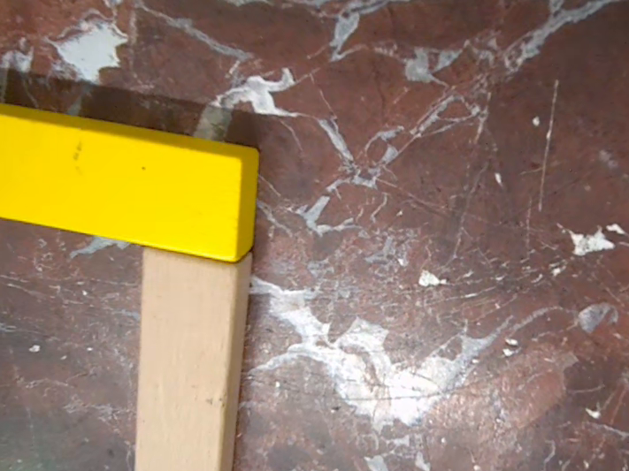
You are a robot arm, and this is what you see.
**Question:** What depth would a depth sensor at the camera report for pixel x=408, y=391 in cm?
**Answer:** 19.6 cm or so.

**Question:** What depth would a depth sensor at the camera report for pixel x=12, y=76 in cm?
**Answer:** 20.0 cm or so.

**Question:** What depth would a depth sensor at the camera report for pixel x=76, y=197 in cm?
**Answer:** 18.9 cm or so.

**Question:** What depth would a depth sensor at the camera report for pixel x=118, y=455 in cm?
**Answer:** 23.3 cm or so.

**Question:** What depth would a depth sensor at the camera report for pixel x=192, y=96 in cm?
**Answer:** 18.7 cm or so.

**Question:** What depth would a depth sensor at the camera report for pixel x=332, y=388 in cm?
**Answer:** 20.3 cm or so.

